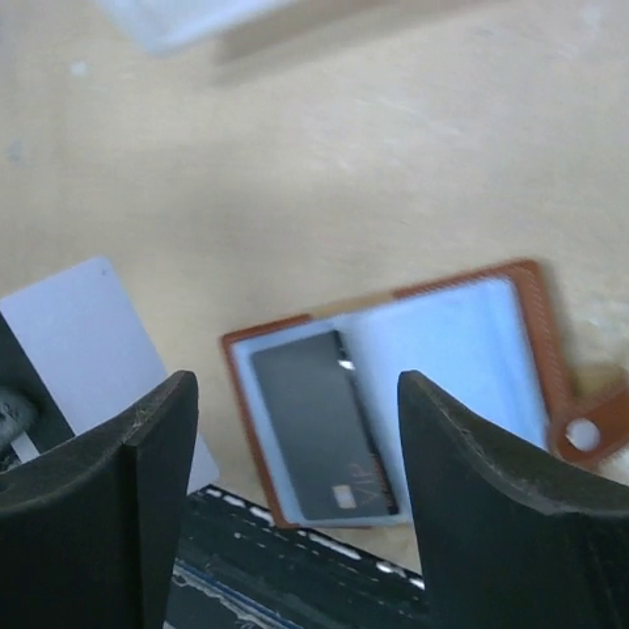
Compared with the jaws, the brown cover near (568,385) is off to the right.
In the pointing direction, the distance still to close between the jaws and the brown cover is 1 in.
